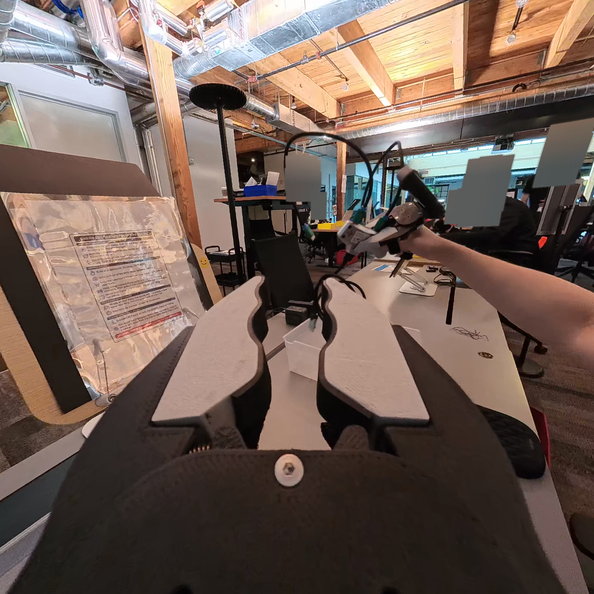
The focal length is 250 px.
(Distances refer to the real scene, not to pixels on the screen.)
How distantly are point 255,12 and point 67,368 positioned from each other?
10.482 feet

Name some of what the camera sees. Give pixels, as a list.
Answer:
- clear plastic bin (302,350)

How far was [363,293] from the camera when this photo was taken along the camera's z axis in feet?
4.295

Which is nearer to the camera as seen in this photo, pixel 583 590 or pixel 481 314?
pixel 583 590

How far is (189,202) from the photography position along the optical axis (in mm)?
2930

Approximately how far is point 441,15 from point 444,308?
4.543 metres

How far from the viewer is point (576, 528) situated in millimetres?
413

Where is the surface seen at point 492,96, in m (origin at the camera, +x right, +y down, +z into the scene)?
(3.493, -3.593, 4.463)

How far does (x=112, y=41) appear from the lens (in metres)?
2.387

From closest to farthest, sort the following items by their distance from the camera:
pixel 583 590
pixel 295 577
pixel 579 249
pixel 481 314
pixel 295 577
pixel 583 590
pixel 481 314
pixel 579 249

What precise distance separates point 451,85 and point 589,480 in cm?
632.0

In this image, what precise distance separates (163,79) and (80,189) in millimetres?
3049

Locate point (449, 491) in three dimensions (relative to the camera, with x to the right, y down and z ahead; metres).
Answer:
(0.029, 0.037, 0.047)

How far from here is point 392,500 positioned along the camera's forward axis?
0.046 m

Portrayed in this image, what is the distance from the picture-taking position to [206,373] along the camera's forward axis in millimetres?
75

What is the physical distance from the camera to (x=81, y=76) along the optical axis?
2.935 m

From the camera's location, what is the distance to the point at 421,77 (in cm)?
488.7

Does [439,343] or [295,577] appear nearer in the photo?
[295,577]
